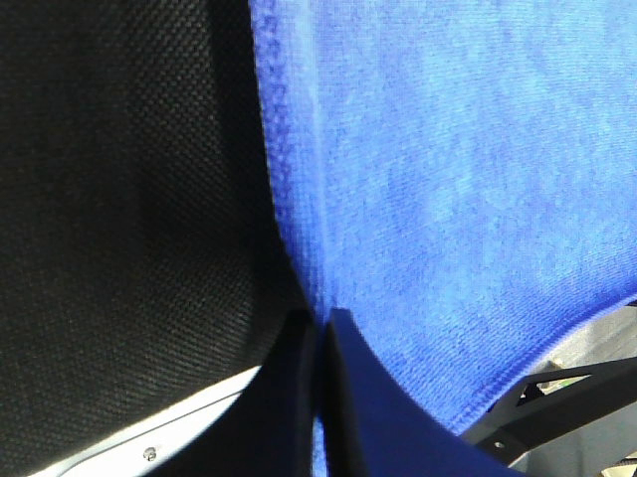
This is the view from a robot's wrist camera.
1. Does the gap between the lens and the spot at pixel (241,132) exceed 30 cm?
no
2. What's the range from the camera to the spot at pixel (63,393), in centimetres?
Depth: 12.3 cm.
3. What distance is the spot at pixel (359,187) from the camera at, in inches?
5.9 in.
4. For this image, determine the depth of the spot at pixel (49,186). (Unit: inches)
4.3 in.
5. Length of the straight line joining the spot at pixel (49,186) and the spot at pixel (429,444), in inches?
Just about 3.7 in.
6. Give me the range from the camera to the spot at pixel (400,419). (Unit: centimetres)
Around 7.3 cm.
